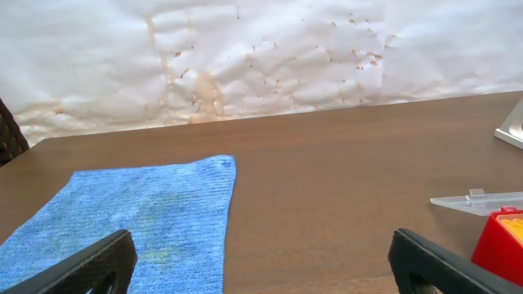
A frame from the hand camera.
the tip box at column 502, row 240 lateral offset relative to the gripper: 194 millimetres right
the cloth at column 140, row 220 L-R distance from jaws: 166 millimetres left
fingers to the tip box forward along the gripper's pointing direction: 99 millimetres
